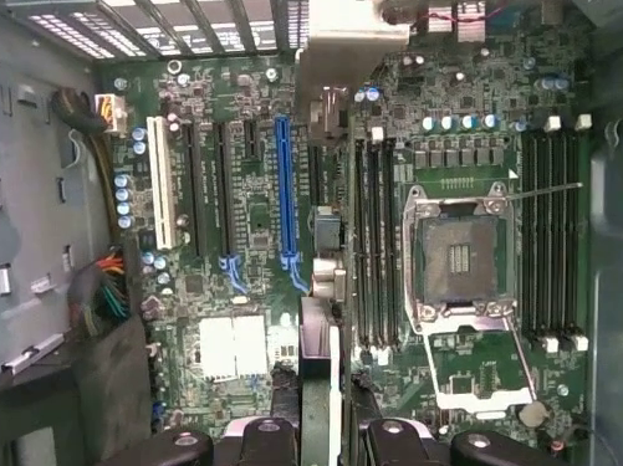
### For the square CPU socket near (455, 246) to be kept by the crop, which half of the frame should be trimmed off, left or right?
left

### Does moving the square CPU socket near (455, 246) to the image centre require decreasing its x-coordinate?
yes

